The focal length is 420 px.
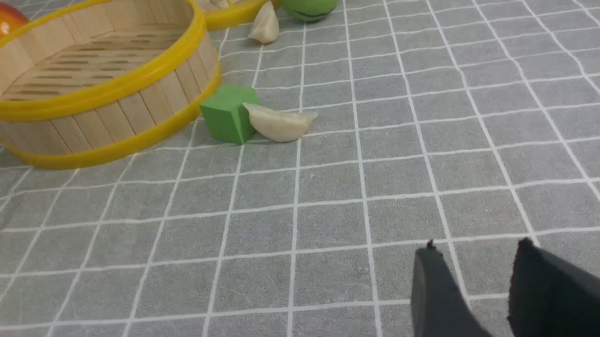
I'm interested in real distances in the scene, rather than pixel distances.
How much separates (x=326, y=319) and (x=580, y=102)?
26.2 centimetres

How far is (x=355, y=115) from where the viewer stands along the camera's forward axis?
365 mm

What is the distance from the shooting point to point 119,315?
0.26 meters

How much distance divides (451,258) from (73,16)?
46.2 cm

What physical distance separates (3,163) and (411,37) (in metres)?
0.41

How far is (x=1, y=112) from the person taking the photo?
337 millimetres

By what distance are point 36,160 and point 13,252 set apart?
9.7cm

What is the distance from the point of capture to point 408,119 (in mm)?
350

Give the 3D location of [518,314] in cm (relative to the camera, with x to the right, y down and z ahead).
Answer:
(5.1, 3.4, 10.5)

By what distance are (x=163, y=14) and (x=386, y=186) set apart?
0.34 m

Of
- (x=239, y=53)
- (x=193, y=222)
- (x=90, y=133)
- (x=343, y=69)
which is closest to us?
(x=193, y=222)

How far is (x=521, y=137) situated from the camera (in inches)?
12.40

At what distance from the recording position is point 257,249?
0.911 feet

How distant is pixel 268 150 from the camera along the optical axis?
349mm

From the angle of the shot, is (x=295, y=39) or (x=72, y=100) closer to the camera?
(x=72, y=100)

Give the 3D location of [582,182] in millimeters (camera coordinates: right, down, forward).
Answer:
(177, 4, 276)

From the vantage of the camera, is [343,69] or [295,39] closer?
[343,69]

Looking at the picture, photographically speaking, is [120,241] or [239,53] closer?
[120,241]

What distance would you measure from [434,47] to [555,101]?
0.13 meters

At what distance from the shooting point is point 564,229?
0.25 metres

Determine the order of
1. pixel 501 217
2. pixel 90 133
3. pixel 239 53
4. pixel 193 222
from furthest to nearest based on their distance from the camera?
pixel 239 53 > pixel 90 133 > pixel 193 222 > pixel 501 217

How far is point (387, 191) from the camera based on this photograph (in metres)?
0.30

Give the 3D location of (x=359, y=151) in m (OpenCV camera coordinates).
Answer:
(0.039, -0.019, 0.331)
